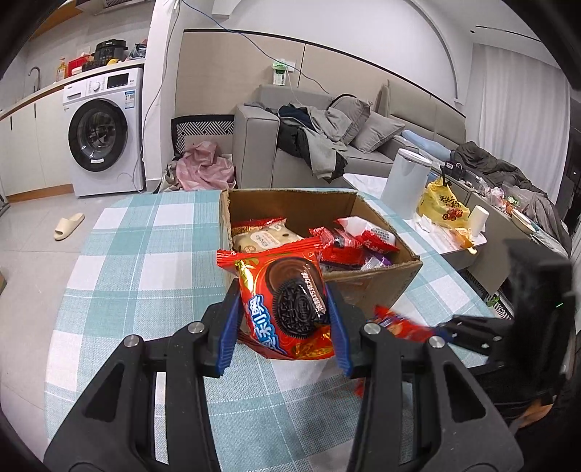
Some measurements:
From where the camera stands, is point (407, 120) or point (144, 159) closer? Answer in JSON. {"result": "point (144, 159)"}
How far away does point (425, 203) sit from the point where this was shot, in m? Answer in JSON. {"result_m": 0.98}
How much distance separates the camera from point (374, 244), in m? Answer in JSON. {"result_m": 0.29}
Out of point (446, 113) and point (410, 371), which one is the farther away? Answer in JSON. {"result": "point (446, 113)"}
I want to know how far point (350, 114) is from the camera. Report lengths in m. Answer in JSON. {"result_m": 1.96}
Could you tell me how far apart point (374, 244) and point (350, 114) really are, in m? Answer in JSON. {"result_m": 2.10}
